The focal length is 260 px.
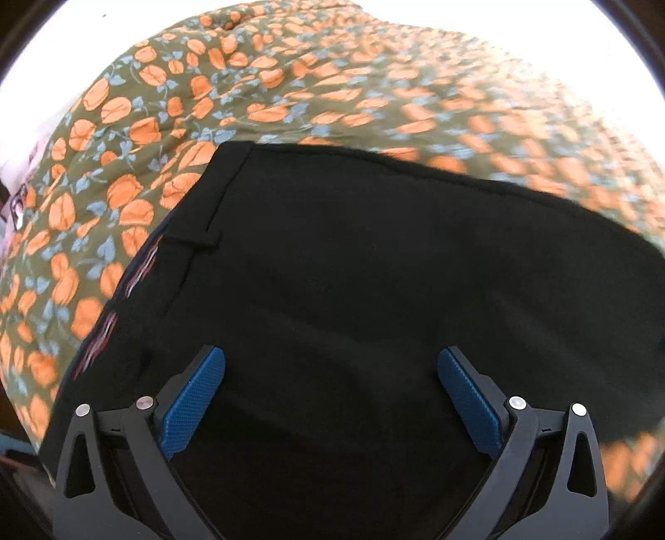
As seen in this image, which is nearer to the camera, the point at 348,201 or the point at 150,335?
the point at 150,335

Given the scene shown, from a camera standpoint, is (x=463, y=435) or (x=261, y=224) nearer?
(x=463, y=435)

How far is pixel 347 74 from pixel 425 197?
1.014 feet

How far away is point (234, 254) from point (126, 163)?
8.93 inches

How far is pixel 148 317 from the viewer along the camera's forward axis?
12.3cm

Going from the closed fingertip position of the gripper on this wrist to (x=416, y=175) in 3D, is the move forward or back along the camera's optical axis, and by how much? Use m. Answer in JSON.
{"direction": "forward", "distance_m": 0.041}

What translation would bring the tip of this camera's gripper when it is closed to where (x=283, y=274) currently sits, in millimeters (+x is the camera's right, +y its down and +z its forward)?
(-24, -35, 1)

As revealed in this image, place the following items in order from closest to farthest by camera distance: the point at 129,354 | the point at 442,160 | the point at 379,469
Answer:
the point at 379,469, the point at 129,354, the point at 442,160

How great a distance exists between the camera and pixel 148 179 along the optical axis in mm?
215

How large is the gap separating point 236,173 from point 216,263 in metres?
0.084

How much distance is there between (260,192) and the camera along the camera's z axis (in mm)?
165

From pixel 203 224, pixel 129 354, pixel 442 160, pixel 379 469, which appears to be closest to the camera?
pixel 379 469

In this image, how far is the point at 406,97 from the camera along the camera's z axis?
0.847 ft

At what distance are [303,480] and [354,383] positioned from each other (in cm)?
5.1

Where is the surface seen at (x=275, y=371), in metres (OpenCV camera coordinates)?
(-0.025, 0.044, 0.111)

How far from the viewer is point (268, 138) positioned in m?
0.222

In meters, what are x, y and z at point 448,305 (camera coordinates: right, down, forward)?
(0.061, 0.016, 0.122)

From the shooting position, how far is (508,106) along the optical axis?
25.7cm

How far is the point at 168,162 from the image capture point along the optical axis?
0.231 metres

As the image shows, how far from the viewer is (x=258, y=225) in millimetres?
148

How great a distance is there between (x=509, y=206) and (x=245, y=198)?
7.48 inches

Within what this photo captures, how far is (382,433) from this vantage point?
3.69 inches

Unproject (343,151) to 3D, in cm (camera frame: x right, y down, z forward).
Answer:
(1.1, -9.9, 18.9)

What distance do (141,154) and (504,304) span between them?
375 millimetres

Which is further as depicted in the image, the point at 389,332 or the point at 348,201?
the point at 348,201

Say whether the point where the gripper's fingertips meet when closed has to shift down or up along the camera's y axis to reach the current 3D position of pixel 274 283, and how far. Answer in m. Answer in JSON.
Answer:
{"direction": "up", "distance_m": 0.030}

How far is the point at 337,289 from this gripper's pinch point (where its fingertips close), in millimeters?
28
